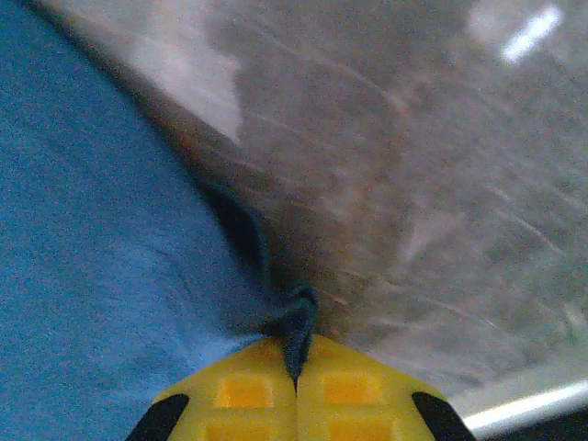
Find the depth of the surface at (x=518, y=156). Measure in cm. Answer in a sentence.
The depth is 5.8 centimeters.
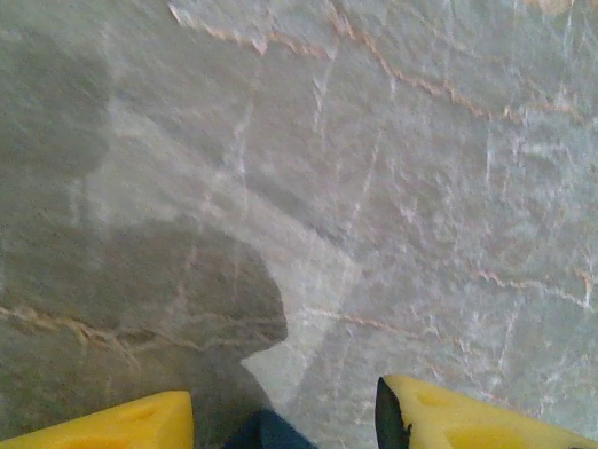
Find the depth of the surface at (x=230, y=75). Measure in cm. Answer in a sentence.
The depth is 8.4 centimeters.
